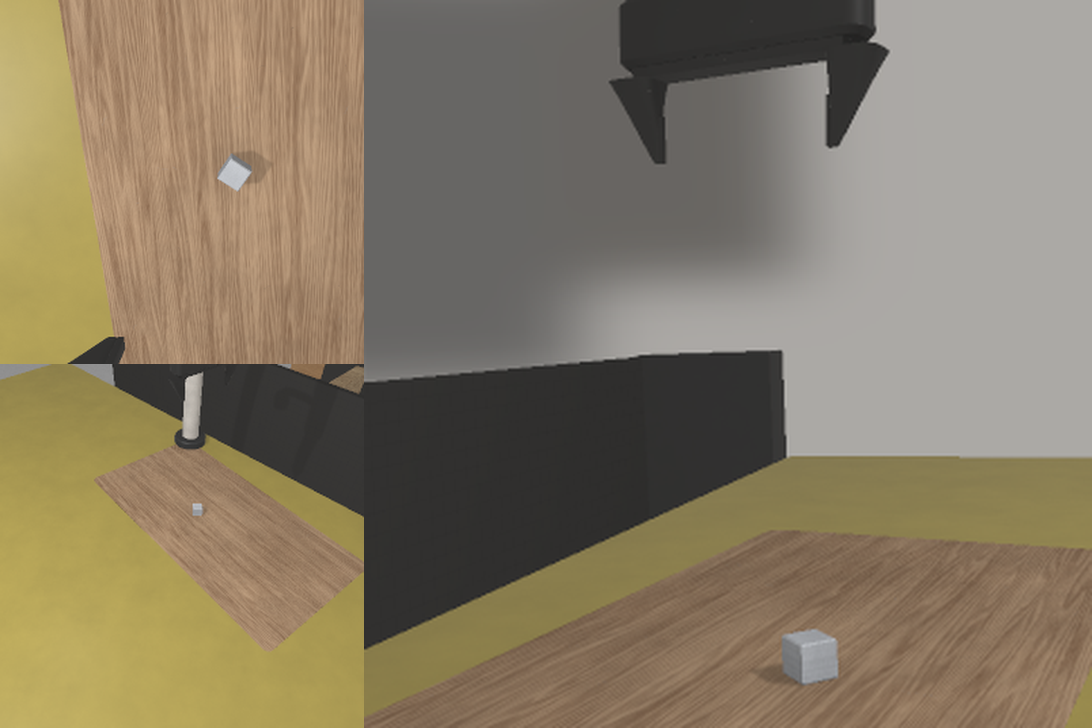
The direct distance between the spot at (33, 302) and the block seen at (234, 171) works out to 9.6 inches.
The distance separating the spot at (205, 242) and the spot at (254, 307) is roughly 3.4 inches.
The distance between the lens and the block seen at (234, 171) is 14.5 inches.
